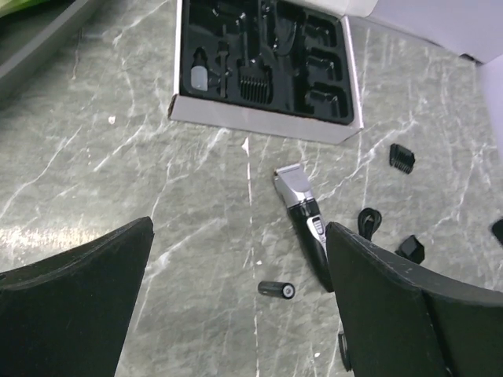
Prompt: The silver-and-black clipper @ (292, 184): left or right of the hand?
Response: My answer: right.

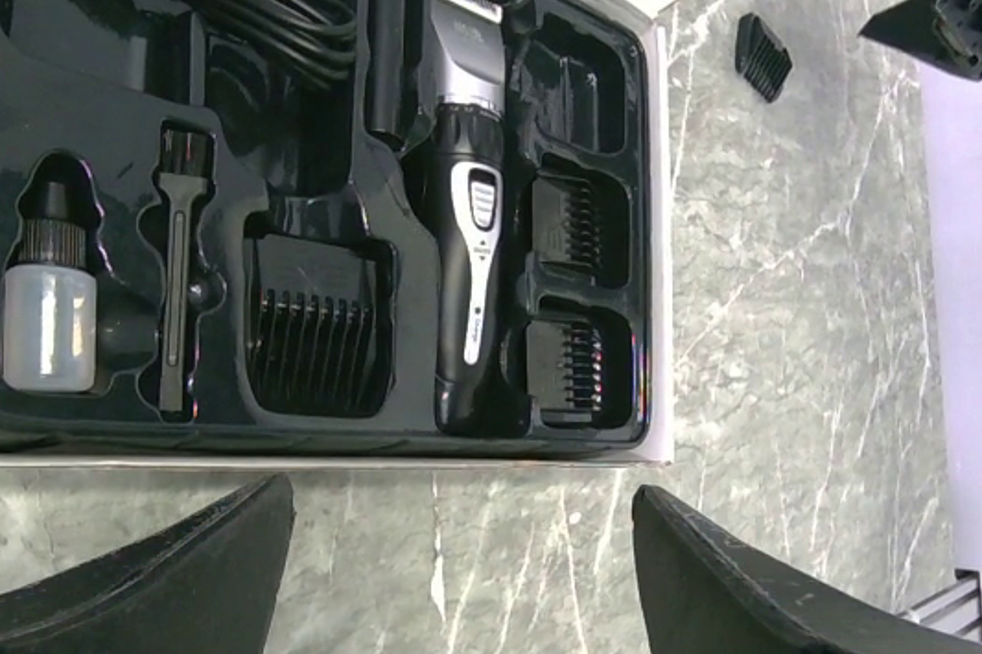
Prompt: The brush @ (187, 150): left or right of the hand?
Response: My answer: left.

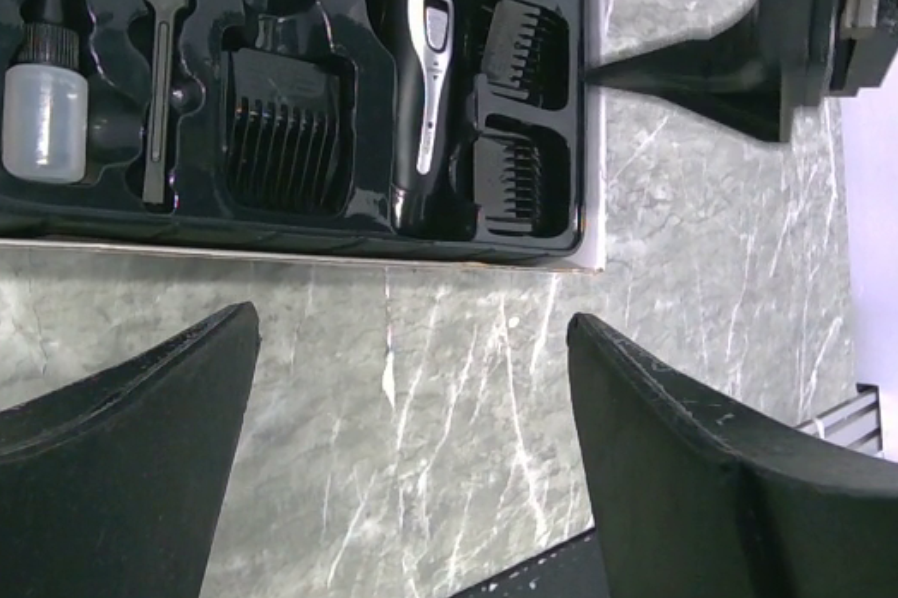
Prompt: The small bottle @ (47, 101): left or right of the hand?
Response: My answer: left.

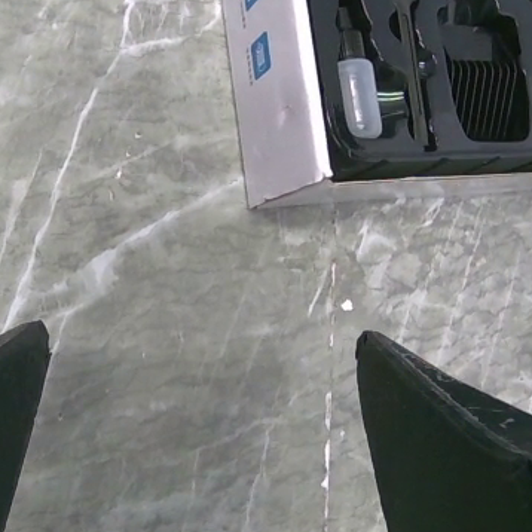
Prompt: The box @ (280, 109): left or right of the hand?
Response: My answer: right.

